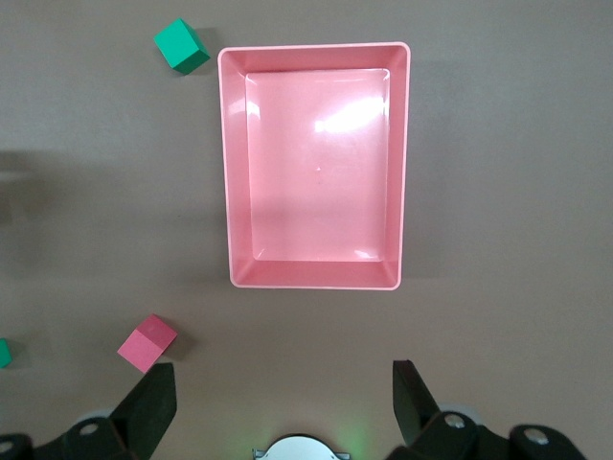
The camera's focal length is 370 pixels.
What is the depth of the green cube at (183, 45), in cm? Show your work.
Actual size ~ 5.5 cm
Edges: (165, 58), (197, 36)
Apparent size = sqrt((197 - 165)**2 + (58 - 36)**2) = 39 px
Depth = focal length * actual size / apparent size = 370 * 5.5 / 39 = 52.2 cm
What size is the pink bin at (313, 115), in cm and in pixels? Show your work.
Actual size ~ 32.4 cm
Edges: (314, 46), (314, 287)
Apparent size = 287 - 46 = 241 px
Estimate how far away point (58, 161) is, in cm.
62.2
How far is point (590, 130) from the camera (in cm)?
54.0
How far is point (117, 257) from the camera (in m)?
0.65
